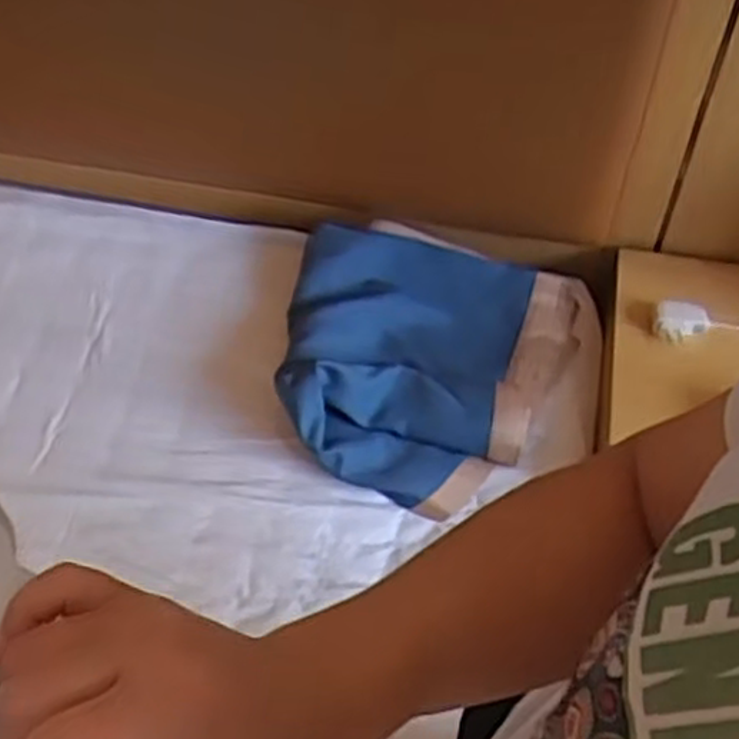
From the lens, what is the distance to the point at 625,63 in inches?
38.13

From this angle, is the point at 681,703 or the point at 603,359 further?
the point at 603,359

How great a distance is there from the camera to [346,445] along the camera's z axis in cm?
102.3

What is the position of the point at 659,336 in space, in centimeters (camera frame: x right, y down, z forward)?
(31.9, -3.6, 106.3)

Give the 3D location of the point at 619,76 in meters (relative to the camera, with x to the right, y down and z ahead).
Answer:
(0.256, -0.300, 0.986)

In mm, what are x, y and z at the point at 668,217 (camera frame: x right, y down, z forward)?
(340, -173, 1097)

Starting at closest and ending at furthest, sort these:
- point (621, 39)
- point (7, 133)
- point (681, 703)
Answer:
point (681, 703) → point (621, 39) → point (7, 133)

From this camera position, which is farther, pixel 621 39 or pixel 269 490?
pixel 269 490

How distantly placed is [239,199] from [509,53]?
402 mm

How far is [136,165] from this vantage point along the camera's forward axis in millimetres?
1154

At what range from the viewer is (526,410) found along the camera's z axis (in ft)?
3.446

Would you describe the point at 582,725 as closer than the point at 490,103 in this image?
Yes

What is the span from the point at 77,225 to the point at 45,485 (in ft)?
1.162

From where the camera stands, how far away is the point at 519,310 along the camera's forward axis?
1078mm

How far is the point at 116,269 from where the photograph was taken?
116.5 centimetres

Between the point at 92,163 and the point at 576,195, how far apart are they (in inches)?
22.42

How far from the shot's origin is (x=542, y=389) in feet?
3.502

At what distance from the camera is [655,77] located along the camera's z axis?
99.9cm

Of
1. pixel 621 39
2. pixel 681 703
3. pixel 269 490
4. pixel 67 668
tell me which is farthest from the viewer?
pixel 269 490

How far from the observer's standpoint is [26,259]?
46.78 inches

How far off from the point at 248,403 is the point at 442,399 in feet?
0.721

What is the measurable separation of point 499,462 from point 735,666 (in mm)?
756

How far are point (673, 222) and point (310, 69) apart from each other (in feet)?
1.444
